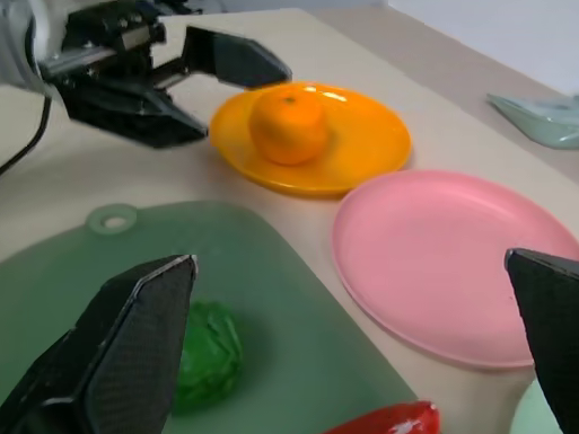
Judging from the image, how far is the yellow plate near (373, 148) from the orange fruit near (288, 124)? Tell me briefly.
About 10.7 cm.
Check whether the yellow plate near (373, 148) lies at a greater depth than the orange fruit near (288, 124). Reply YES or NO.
YES
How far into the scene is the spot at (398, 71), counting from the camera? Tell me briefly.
About 61.7 cm from the camera.
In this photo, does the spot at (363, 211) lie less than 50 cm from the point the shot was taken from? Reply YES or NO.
YES
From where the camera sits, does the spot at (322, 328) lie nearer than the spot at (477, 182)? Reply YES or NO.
YES
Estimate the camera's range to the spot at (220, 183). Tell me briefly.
Roughly 39.2 cm from the viewpoint.
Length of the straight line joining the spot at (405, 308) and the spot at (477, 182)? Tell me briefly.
Approximately 15.9 cm.
